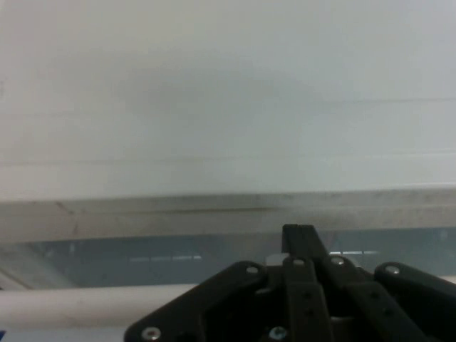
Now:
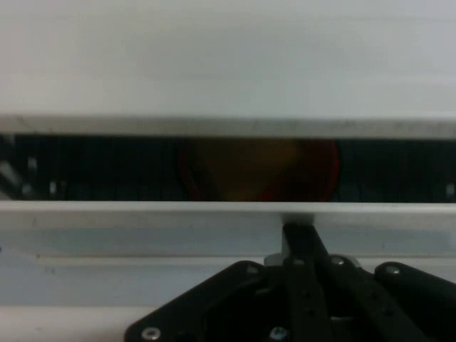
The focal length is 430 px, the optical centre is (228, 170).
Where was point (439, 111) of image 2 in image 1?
[413, 183]
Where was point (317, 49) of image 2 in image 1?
[309, 134]
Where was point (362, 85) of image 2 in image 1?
[347, 163]
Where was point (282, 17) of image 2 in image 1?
[279, 107]
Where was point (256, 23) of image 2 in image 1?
[258, 114]
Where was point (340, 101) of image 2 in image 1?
[330, 177]
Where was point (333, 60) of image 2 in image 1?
[323, 143]
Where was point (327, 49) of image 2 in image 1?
[317, 133]
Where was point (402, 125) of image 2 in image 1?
[383, 195]
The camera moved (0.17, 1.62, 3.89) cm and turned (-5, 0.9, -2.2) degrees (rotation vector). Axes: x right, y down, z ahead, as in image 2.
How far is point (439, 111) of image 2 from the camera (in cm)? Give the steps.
Match in image 1: (413, 183)
Lens distortion: small
With the camera's turn undone = (413, 183) rotated by (5, -0.9, 2.2) degrees = (405, 152)
Disparity in y = 152 - 111 = 41 px
Pixels from centre = 152 - 170 = -18 px
Depth = (focal length * move down - pixels from centre * move ahead) / disparity = (430 * 1.62 - (-18) * 3.89) / 41 = (696.6 - (-70.02)) / 41 = 766.62 / 41 = 18.7 cm
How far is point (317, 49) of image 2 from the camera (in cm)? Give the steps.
Match in image 1: (309, 134)
Lens distortion: small
With the camera's turn undone = (309, 134) rotated by (5, -0.9, 2.2) degrees = (305, 99)
Disparity in y = 99 - 49 = 50 px
Pixels from centre = 99 - 170 = -71 px
Depth = (focal length * move down - pixels from centre * move ahead) / disparity = (430 * 1.62 - (-71) * 3.89) / 50 = (696.6 - (-276.19)) / 50 = 972.79 / 50 = 19.5 cm
